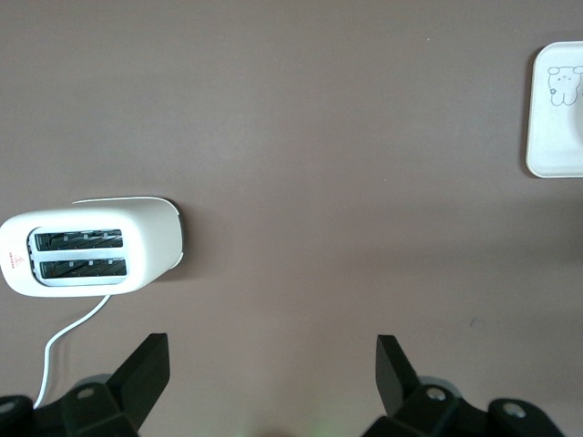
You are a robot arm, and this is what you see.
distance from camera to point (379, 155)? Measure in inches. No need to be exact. 24 in
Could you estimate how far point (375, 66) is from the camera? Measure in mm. 599 mm
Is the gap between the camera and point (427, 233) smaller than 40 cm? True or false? false
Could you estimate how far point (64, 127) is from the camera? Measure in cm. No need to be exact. 63 cm
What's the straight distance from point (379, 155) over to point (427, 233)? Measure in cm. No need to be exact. 17 cm
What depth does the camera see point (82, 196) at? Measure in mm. 648 mm
